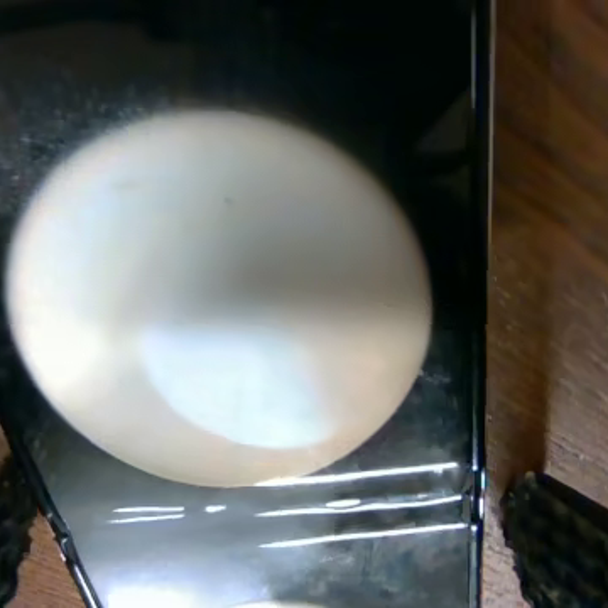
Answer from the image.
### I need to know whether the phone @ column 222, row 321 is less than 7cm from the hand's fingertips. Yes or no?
yes

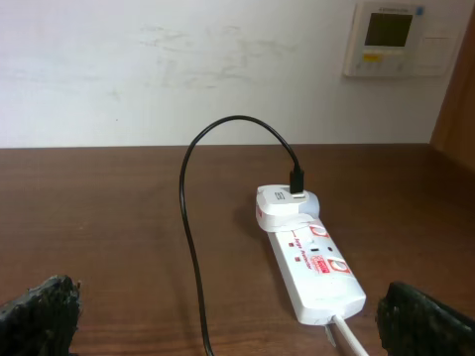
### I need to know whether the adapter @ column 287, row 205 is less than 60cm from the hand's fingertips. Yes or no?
yes

